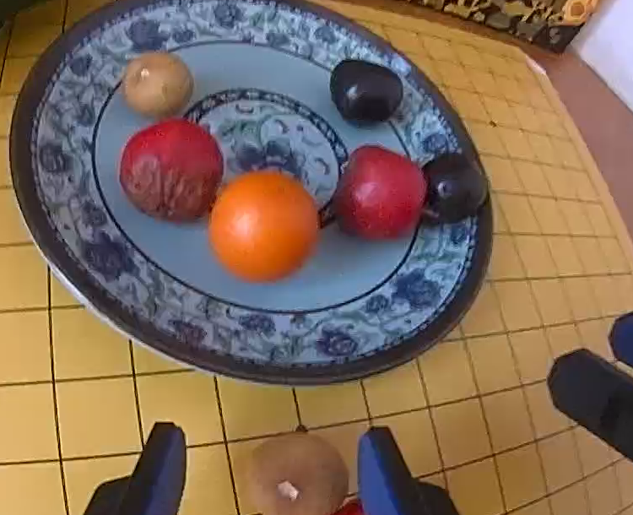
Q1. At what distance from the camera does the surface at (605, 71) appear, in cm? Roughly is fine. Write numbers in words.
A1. Thirty-eight centimetres.

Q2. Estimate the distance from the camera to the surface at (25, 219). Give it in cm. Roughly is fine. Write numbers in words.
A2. Twelve centimetres.

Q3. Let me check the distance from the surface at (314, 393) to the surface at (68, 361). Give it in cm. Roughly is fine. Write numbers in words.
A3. Seven centimetres.

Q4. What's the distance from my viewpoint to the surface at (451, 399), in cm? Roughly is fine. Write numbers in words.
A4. Seventeen centimetres.

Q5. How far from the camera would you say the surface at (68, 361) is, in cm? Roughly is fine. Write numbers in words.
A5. Thirteen centimetres.

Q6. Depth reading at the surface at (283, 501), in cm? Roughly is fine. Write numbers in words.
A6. Twelve centimetres.

